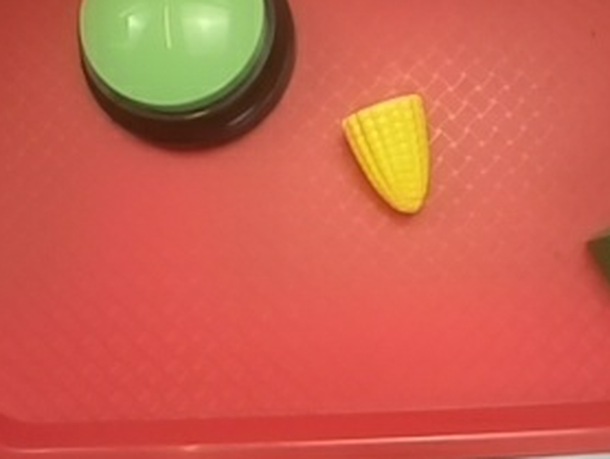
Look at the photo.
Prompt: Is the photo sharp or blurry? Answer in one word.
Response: Blurry

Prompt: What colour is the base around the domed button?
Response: Black or very dark

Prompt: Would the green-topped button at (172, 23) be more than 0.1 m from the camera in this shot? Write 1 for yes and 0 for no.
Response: 1

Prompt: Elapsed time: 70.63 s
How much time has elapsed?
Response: 70.63 s

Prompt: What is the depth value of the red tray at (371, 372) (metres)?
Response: The z-distance from the camera to the red tray at (371, 372) is 0.283 m.

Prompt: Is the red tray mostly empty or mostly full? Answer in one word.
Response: Empty

